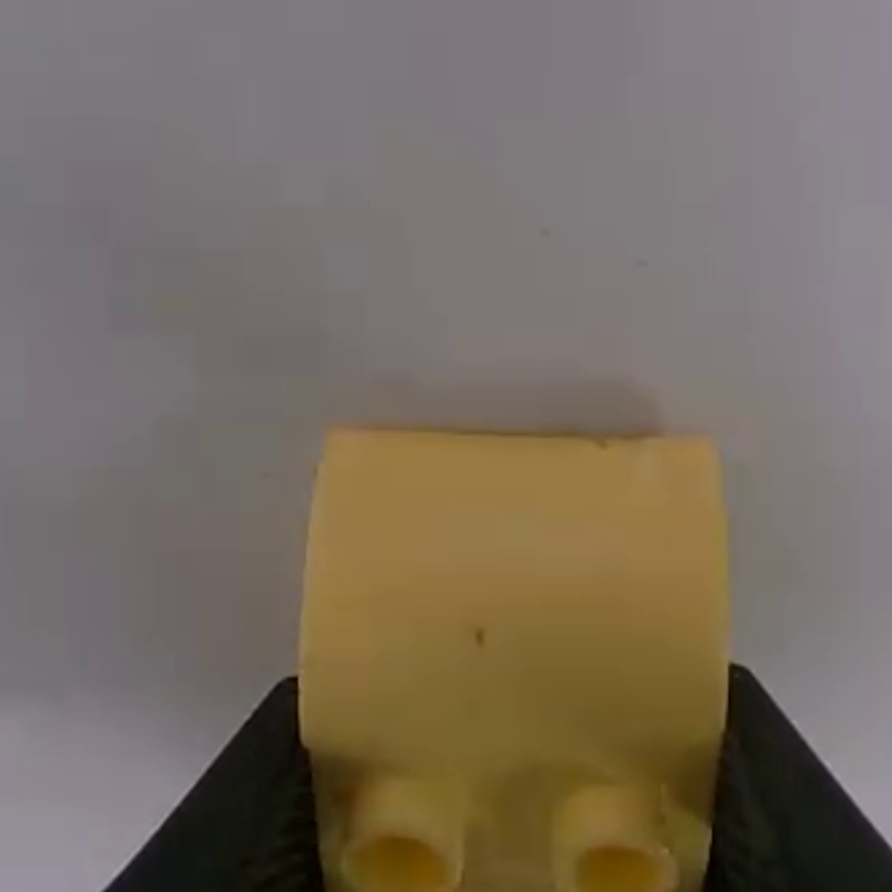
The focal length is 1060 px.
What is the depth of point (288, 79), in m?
0.074
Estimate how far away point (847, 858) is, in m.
0.062
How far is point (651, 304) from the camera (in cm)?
8.4
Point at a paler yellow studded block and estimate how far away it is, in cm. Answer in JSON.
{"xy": [517, 613], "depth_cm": 7.8}
